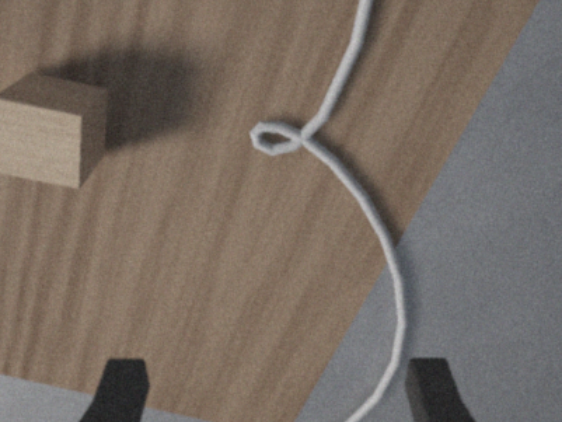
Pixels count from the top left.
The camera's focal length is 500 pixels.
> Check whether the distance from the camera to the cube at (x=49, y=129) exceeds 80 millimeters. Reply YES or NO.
YES.
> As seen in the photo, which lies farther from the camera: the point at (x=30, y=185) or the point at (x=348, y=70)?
The point at (x=30, y=185).
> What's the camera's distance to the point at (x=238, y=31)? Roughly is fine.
183 millimeters.
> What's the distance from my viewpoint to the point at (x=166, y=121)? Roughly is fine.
201 millimeters.
